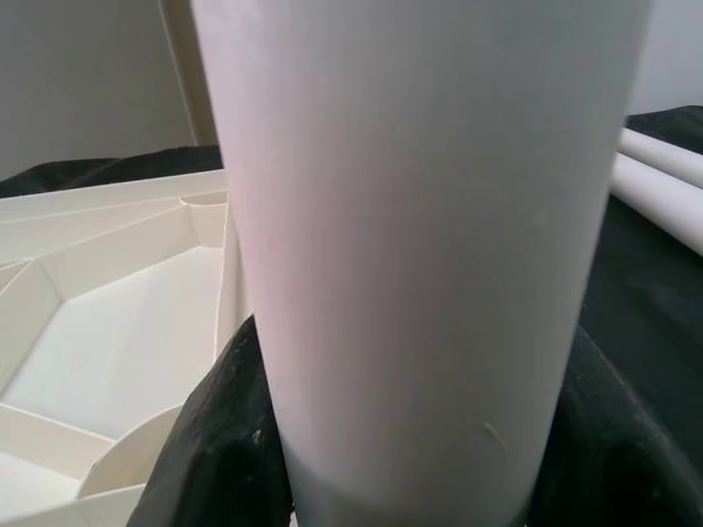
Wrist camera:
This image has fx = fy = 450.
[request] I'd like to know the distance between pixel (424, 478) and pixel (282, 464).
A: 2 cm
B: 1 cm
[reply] A
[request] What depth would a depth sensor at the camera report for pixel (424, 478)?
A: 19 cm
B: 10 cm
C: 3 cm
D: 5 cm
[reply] D
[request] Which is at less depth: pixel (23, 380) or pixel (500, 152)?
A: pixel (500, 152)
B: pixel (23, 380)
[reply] A
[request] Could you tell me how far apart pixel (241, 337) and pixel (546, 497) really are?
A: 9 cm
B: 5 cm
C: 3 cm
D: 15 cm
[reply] B
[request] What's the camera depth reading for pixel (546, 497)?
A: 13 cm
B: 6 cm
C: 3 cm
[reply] B
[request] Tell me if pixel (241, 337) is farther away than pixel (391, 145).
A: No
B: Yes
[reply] B
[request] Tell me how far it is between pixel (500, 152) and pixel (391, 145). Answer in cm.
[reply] 1 cm.
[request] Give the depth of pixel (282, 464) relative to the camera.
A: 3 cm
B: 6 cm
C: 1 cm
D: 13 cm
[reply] B
